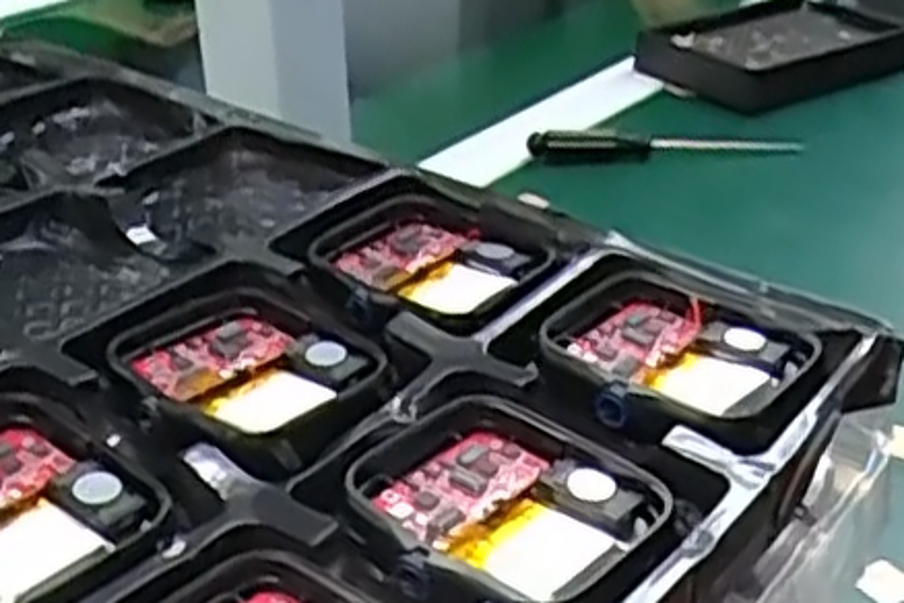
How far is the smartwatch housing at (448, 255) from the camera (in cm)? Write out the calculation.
Opposite edges: (320, 235), (535, 284)
Actual span: about 4.4 cm
Apparent span = sqrt((535 - 320)^2 + (284 - 235)^2) = 221 px
Focal length: about 1250 px
Depth = focal length * actual span / apparent span = 1250 * 4.4 / 221 = 24.9 cm
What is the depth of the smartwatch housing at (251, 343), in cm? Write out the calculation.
Opposite edges: (124, 330), (362, 417)
Actual span: about 4.4 cm
Apparent span = sqrt((362 - 124)^2 + (417 - 330)^2) = 253 px
Depth = focal length * actual span / apparent span = 1250 * 4.4 / 253 = 21.7 cm
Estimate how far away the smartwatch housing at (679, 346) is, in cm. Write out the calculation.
Opposite edges: (563, 309), (787, 388)
Actual span: about 4.2 cm
Apparent span = sqrt((787 - 563)^2 + (388 - 309)^2) = 238 px
Depth = focal length * actual span / apparent span = 1250 * 4.2 / 238 = 22.1 cm
